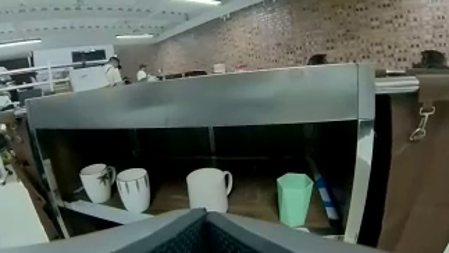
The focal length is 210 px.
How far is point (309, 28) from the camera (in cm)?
326.8
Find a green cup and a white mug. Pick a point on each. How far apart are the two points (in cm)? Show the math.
Green cup: at (294, 188), depth ≈ 39.0 cm
White mug: at (210, 188), depth ≈ 41.2 cm
Difference in the image plane ≈ 16.7 cm
Depth difference = 41.2 - 39.0 = 2.2 cm
Distance = sqrt(difference in the image plane^2 + depth difference^2) = sqrt(16.7^2 + 2.2^2) = 16.8 cm
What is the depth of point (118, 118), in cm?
36.2
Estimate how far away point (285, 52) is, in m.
3.658
